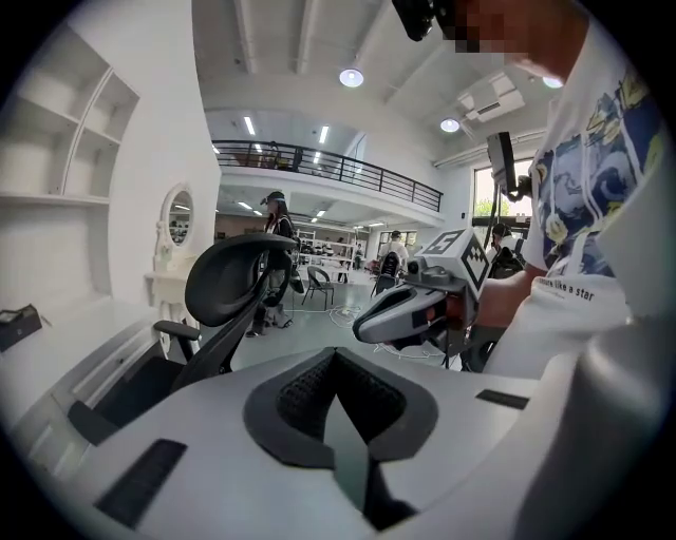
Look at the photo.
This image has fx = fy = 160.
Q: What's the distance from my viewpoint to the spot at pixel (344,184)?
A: 396.8 centimeters
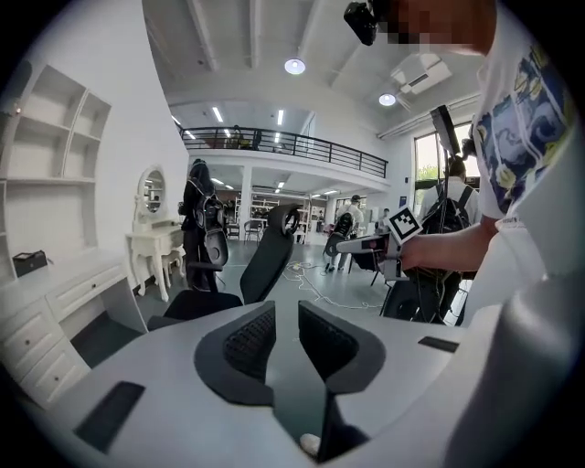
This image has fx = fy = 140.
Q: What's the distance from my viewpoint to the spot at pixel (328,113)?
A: 414.2 centimeters
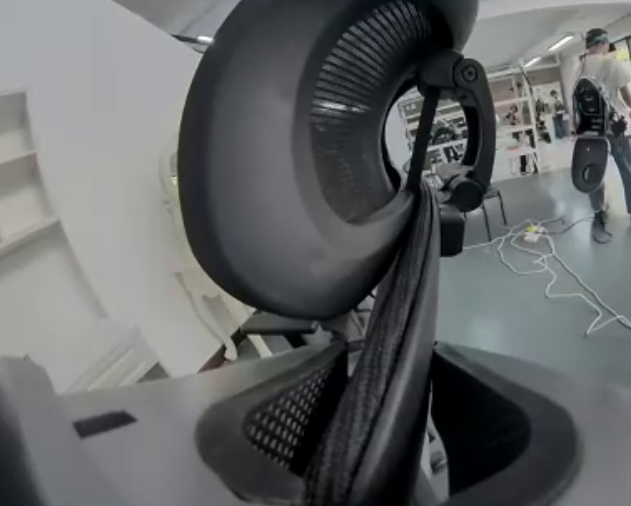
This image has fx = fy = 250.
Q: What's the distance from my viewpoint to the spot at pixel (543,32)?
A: 207.9 centimeters
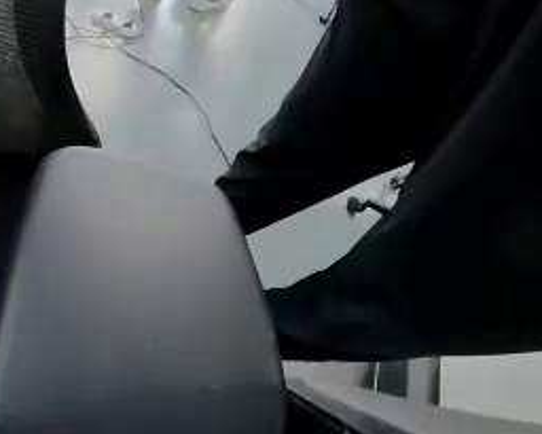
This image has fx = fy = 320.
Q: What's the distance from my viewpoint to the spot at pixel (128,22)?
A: 104.8 centimeters
